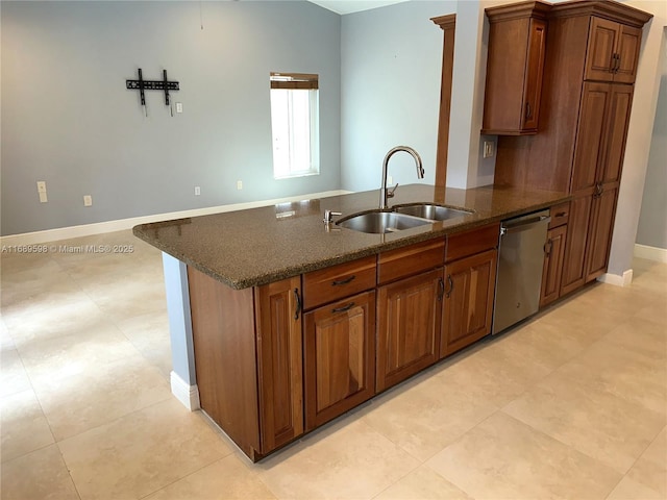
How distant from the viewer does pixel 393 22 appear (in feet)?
21.4

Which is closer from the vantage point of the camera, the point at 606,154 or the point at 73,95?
the point at 606,154

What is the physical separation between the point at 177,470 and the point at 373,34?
6388 millimetres

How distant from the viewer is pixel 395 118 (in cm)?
680

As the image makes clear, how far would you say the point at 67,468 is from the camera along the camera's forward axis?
6.36ft

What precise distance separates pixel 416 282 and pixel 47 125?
4.62 m

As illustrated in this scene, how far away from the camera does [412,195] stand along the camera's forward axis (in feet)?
10.6

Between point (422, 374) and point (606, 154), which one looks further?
point (606, 154)

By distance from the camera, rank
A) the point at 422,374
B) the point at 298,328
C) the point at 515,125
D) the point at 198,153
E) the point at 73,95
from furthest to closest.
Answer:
the point at 198,153, the point at 73,95, the point at 515,125, the point at 422,374, the point at 298,328

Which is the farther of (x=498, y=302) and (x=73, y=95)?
(x=73, y=95)

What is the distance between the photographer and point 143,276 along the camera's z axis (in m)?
4.23

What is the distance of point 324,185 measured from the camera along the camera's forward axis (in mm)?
7742

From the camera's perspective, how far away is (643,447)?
207 centimetres

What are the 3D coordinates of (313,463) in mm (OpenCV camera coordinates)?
(-82, 863, 1952)

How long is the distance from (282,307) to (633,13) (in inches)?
129

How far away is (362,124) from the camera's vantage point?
24.1 ft

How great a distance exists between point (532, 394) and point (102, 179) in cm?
502

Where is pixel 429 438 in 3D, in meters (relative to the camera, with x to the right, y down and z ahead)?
(0.42, 0.82, 2.11)

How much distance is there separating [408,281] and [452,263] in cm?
36

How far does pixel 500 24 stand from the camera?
122 inches

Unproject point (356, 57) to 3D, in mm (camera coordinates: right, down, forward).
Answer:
(348, -2853, 7152)

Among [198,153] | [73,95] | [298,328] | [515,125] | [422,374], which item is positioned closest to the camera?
[298,328]

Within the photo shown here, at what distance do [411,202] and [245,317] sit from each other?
5.02 feet
